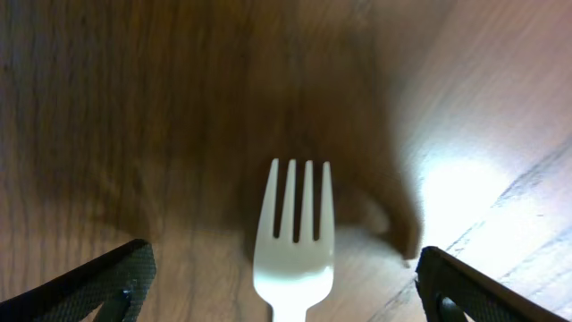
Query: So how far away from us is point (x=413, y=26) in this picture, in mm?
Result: Approx. 72 mm.
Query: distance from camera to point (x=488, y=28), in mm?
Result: Approx. 72 mm.
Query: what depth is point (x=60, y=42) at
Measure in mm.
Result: Approx. 78 mm.
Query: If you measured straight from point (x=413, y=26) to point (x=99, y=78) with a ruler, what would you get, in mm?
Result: Approx. 86 mm.
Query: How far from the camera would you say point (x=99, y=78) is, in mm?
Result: Approx. 81 mm.
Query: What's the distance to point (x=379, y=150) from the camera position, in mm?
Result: Approx. 86 mm.
